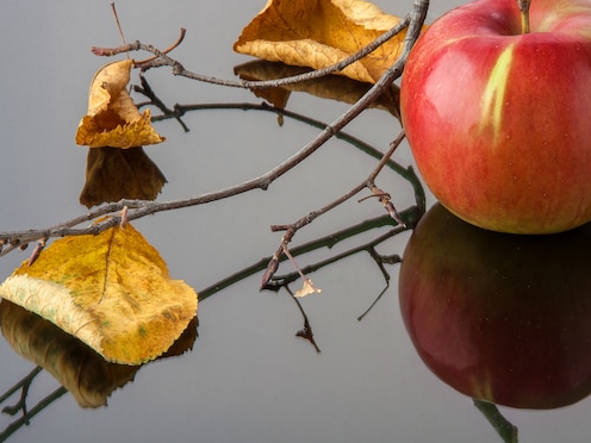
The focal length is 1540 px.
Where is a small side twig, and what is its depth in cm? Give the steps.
Pixel: (325, 210)
Edges: (260, 284), (404, 137)
Size in the image = sqrt((404 - 260)^2 + (284 - 137)^2) = 206 px
Physical size: about 6.2 cm
Depth = focal length * physical size / size in the image = 1540 * 6.2 / 206 = 46.3 cm
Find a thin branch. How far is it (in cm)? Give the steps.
Pixel: (249, 83)
Edges: (94, 52), (406, 26)
Size in the image = sqrt((406 - 94)^2 + (52 - 26)^2) = 313 px
Physical size: about 11.4 cm
Depth = focal length * physical size / size in the image = 1540 * 11.4 / 313 = 56.1 cm
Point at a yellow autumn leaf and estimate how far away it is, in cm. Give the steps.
Pixel: (106, 294)
Edges: (18, 268), (190, 318)
Size in the image = sqrt((190 - 18)^2 + (318 - 268)^2) = 179 px
Physical size: about 5.3 cm
Depth = focal length * physical size / size in the image = 1540 * 5.3 / 179 = 45.6 cm
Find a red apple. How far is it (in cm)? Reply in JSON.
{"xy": [529, 108], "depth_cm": 44.7}
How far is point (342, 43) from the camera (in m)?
0.601
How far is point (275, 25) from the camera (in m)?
0.605
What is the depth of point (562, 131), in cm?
44.7
